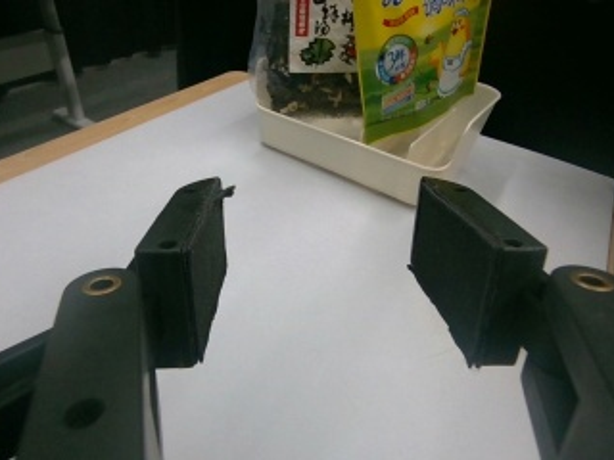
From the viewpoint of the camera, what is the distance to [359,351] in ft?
0.934

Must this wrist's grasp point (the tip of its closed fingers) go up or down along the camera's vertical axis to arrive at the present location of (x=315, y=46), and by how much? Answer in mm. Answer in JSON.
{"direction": "up", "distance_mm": 184}

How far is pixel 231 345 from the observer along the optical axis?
27.7 cm

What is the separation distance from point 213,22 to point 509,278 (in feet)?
4.965

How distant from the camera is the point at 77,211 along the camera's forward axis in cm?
36.4

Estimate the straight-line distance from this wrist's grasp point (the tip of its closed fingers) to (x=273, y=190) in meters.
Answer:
0.318

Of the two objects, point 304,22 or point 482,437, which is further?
point 304,22

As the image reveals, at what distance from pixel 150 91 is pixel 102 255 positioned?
209.1 centimetres

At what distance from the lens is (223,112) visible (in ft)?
1.810

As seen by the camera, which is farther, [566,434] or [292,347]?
[292,347]

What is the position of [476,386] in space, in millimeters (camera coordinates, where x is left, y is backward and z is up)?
(-111, -274, -102)

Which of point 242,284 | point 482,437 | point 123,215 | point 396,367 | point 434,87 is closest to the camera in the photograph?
point 482,437

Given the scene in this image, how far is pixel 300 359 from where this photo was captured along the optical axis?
27.5 cm

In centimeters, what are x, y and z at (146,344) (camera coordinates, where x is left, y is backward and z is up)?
(2.6, -6.7, -1.9)

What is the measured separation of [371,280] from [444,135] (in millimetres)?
211

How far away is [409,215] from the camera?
1.356 ft

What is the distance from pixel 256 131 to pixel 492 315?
1.523ft

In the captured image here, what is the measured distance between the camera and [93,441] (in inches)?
1.81

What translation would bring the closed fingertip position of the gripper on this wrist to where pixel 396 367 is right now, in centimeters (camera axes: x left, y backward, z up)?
(-5.8, -17.1, -9.6)

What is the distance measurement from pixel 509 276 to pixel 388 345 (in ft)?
0.731

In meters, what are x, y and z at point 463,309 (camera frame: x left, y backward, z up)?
(-0.034, -0.092, -0.017)

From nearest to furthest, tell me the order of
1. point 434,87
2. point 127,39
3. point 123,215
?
point 123,215, point 434,87, point 127,39

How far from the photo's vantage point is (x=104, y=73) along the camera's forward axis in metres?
2.295

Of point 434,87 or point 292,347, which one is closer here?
point 292,347

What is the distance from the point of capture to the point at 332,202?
0.417m

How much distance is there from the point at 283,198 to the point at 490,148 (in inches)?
11.81

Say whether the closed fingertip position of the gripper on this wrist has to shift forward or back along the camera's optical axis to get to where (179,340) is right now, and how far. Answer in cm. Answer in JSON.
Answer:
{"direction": "back", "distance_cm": 2.6}
